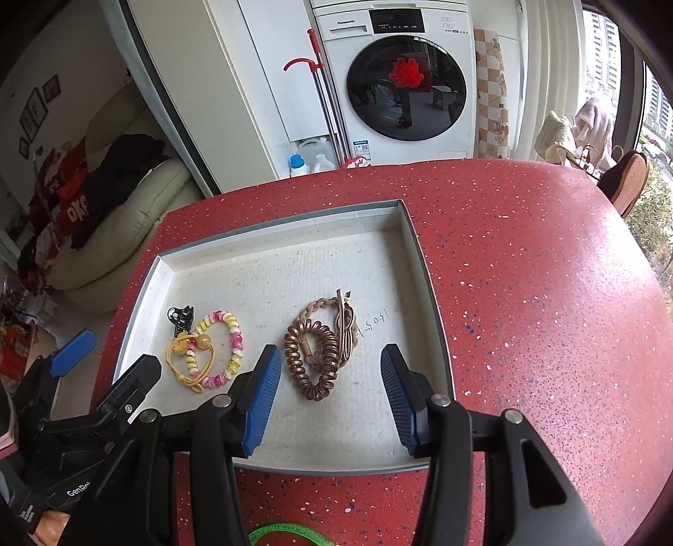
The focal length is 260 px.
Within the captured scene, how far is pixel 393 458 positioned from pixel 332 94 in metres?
0.990

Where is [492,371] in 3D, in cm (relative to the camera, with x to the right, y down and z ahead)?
(11.6, 6.1, 15.1)

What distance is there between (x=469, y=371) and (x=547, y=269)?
0.438ft

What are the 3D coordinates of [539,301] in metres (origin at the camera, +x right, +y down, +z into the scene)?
(0.180, 0.012, 0.167)

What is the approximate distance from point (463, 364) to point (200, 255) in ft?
0.929

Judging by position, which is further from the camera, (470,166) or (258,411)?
(470,166)

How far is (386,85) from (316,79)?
32.2 cm

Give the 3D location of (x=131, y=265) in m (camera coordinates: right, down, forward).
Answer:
(-0.755, -0.081, 0.776)

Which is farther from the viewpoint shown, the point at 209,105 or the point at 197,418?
the point at 209,105

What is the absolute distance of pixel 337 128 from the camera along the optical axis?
86.0cm

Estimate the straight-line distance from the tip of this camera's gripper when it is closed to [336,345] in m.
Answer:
0.049

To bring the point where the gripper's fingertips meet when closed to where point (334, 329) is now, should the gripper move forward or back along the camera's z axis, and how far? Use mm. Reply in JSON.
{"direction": "forward", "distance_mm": 65}

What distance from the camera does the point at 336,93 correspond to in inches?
30.24

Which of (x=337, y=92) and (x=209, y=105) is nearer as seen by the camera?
(x=209, y=105)

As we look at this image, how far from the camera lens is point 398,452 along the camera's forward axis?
13.6cm

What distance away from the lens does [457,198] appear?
25.4 centimetres

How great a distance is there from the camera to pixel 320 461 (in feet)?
0.471

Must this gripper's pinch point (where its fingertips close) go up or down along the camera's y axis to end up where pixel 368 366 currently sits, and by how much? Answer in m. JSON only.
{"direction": "down", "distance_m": 0.019}

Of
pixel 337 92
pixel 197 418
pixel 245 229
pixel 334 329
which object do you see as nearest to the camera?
pixel 197 418

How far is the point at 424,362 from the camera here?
0.539ft

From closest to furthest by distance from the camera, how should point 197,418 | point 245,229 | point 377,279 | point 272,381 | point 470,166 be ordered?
point 197,418 → point 272,381 → point 377,279 → point 245,229 → point 470,166

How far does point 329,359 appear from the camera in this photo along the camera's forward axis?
0.566 feet

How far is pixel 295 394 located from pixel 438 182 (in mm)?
277

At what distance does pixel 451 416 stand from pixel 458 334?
0.401 feet

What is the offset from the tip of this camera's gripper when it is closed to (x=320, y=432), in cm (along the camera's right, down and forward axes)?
(-0.7, 6.2, 2.6)

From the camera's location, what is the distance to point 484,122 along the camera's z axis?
2.789 ft

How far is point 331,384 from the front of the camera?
16.3cm
